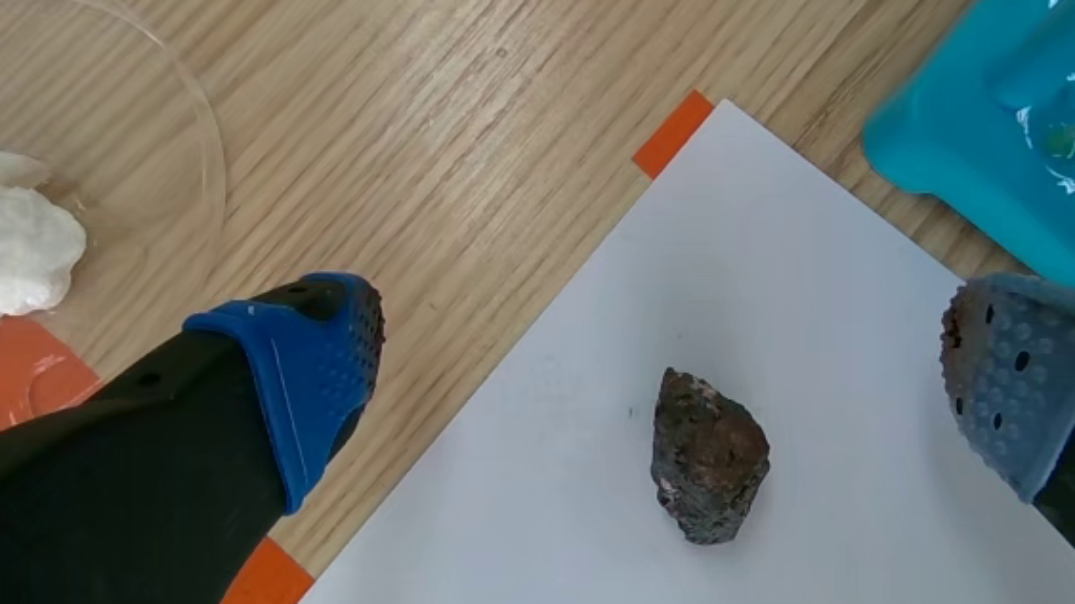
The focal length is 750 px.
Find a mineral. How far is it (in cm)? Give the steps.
Pixel: (709, 453)
Edge pixels: (652, 454), (768, 460)
Span in pixels = √((768 − 652)² + (460 − 454)²) = 116 px
Real span ≈ 1.9 cm
Depth = focal length × real span ÷ span in pixels = 750 × 1.9 ÷ 116 = 12.3 cm
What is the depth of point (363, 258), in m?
0.143
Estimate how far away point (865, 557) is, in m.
0.132
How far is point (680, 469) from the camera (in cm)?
11.9
